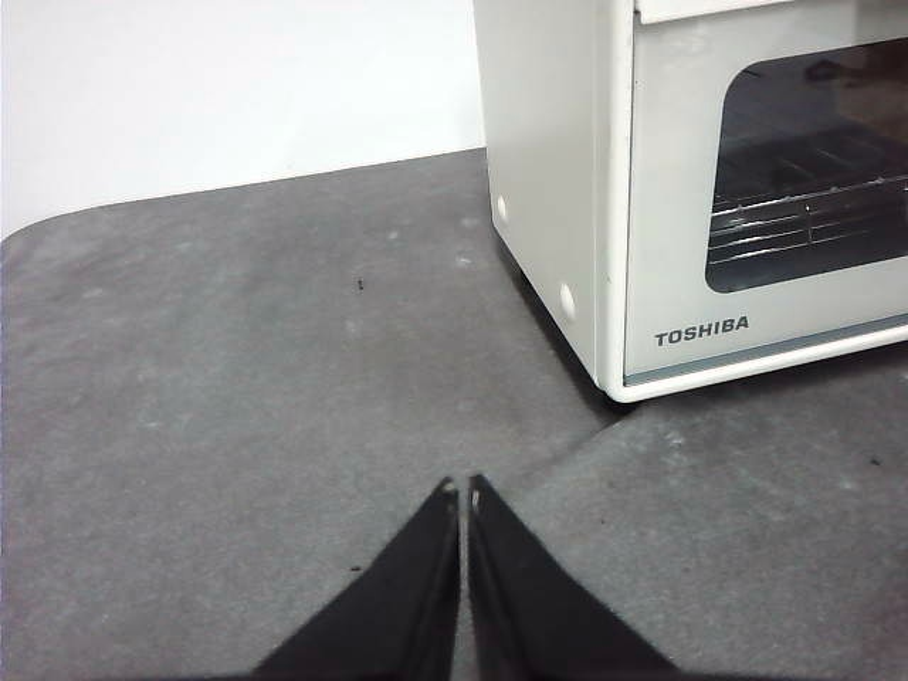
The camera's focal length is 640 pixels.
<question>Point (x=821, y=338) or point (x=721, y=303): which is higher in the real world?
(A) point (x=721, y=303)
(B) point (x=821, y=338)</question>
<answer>(A)</answer>
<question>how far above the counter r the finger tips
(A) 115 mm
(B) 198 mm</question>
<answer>(A)</answer>
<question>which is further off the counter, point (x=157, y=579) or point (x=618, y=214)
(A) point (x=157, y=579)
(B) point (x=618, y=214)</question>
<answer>(B)</answer>
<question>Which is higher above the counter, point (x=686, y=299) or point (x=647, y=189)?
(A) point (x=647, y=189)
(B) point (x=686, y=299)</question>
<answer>(A)</answer>
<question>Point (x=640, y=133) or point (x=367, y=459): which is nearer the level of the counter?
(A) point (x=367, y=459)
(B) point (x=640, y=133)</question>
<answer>(A)</answer>
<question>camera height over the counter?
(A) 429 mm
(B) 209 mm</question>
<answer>(B)</answer>
